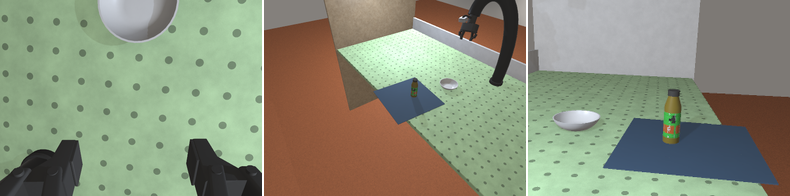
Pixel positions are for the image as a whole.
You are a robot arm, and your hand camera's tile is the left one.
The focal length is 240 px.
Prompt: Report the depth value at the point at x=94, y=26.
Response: The depth is 42.1 cm.

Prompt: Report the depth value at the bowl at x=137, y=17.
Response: The depth is 40.2 cm.

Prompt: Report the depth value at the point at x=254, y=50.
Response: The depth is 38.4 cm.

